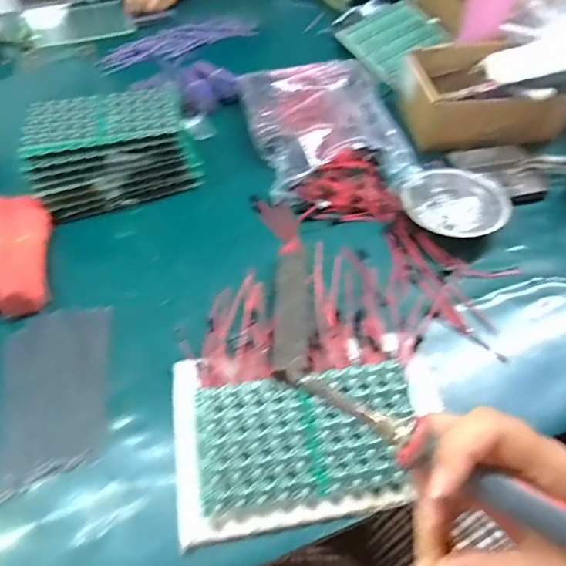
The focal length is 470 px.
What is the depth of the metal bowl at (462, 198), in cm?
60.9
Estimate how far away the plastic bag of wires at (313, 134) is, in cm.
67.9
